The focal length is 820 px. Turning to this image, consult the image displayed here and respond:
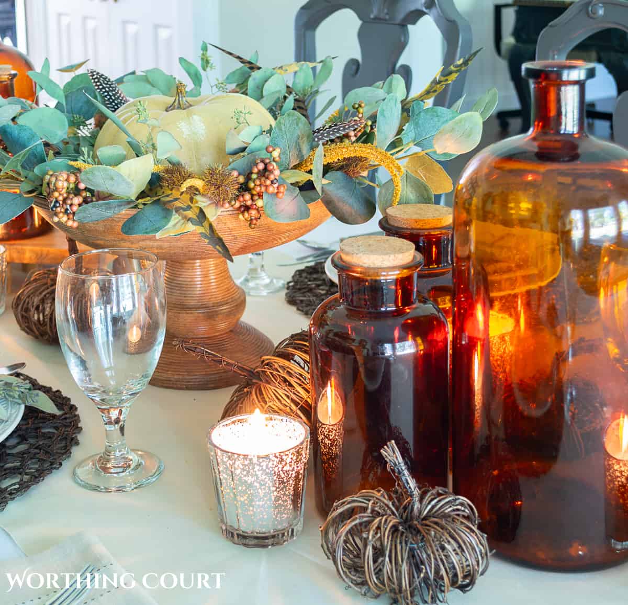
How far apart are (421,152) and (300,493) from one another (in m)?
0.31

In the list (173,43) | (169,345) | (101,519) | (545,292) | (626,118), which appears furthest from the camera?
(173,43)

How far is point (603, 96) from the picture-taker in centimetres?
689

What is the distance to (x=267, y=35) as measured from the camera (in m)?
3.75

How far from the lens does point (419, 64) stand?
11.1ft

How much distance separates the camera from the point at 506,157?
45 centimetres

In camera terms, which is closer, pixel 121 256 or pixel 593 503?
pixel 593 503

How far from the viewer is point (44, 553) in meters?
0.50

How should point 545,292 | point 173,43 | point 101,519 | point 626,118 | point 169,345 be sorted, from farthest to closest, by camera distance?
point 173,43 → point 626,118 → point 169,345 → point 101,519 → point 545,292

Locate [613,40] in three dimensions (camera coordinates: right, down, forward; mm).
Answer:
(1724, -1510, 4734)

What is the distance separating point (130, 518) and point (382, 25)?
4.03 feet

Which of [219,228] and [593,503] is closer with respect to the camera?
[593,503]

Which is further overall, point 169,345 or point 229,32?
point 229,32

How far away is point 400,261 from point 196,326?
361 mm

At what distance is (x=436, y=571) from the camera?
44cm

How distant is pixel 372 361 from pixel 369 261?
60 millimetres

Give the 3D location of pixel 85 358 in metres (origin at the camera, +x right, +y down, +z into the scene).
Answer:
(-0.16, 0.04, 0.58)

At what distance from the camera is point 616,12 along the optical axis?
4.02ft

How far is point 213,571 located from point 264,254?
70cm

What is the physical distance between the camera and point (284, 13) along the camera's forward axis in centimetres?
365

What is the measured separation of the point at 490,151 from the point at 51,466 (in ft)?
1.32

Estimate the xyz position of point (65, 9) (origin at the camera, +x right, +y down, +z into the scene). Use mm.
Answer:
(-1151, -1357, 3799)

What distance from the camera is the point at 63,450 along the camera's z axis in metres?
0.65
